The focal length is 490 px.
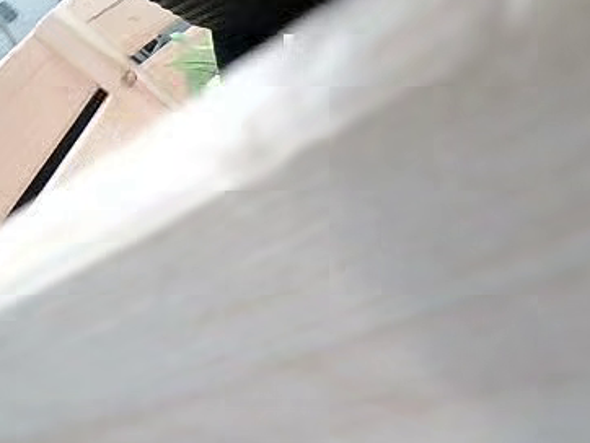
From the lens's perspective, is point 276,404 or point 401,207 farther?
point 276,404

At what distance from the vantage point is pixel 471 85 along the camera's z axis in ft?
0.130

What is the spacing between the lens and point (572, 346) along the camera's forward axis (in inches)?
2.20

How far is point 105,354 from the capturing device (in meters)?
0.062

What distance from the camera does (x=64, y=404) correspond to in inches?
2.65

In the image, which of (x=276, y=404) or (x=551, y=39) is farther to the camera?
(x=276, y=404)

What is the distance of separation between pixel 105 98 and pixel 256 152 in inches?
17.59

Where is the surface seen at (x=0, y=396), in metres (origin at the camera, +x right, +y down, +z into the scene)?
(-0.035, 0.021, 0.067)

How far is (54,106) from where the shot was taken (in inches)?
16.33

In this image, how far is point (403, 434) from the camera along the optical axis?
0.214 ft

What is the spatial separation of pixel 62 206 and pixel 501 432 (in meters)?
0.063

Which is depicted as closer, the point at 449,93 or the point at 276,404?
the point at 449,93

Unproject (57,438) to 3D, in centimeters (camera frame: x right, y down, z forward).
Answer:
(-3.0, 2.7, 7.0)

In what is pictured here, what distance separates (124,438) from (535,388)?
54 millimetres

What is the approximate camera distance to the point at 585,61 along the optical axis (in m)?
0.036

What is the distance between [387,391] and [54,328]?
39 millimetres

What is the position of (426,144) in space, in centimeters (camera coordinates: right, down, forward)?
(1.3, -0.8, 4.7)

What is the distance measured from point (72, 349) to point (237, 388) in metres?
0.020

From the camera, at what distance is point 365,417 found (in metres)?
0.065

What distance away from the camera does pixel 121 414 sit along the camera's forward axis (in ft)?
0.226

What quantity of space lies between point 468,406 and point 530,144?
0.033 meters
